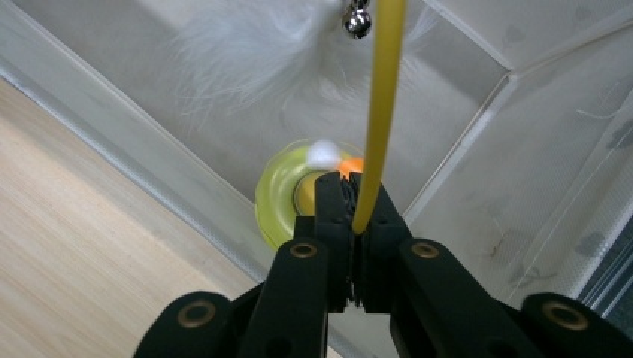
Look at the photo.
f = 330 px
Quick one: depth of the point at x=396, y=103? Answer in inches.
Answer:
12.7 in
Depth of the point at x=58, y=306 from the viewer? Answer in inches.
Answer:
12.1 in
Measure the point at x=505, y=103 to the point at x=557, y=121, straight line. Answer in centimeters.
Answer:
11.3 cm
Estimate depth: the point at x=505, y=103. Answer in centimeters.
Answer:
31.4 cm
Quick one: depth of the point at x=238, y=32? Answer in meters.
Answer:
0.320 m
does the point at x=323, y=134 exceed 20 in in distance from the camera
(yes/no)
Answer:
no
